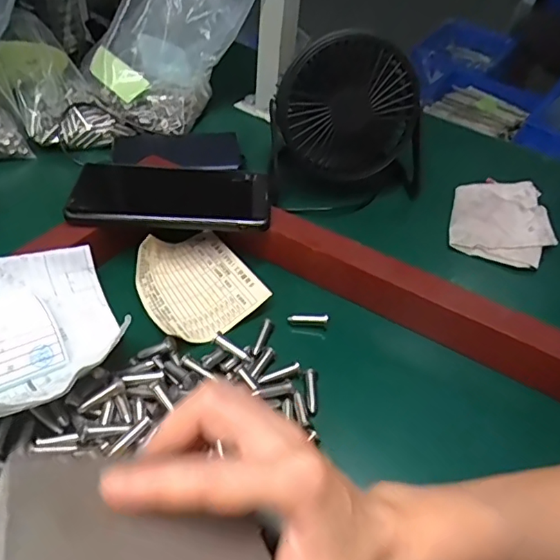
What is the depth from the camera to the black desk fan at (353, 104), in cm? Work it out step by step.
Opposite edges: (347, 30), (347, 195)
Actual span parallel to the image plane ≈ 15.6 cm
Span in the image = 195 - 30 = 165 px
Focal length ≈ 530 px
Depth = focal length · actual span / span in the image = 530 · 15.6 / 165 = 50.1 cm
